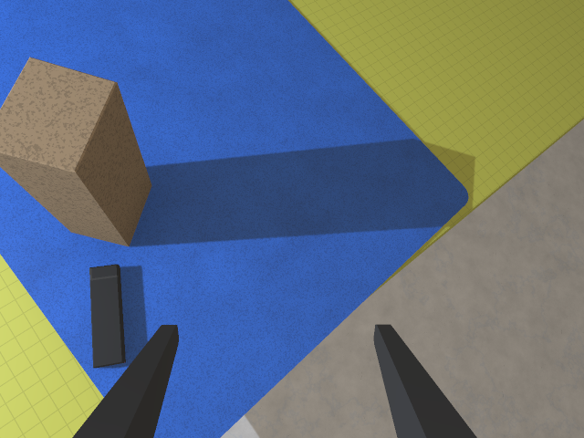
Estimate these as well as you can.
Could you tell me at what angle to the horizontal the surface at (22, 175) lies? 90 degrees.
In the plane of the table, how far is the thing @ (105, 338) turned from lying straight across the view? 79 degrees.
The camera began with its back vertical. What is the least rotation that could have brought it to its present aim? 68 degrees.
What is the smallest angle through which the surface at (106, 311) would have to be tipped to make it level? 0 degrees.
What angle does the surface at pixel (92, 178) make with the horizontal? 90 degrees.
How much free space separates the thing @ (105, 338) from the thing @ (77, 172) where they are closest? 1.7 cm.
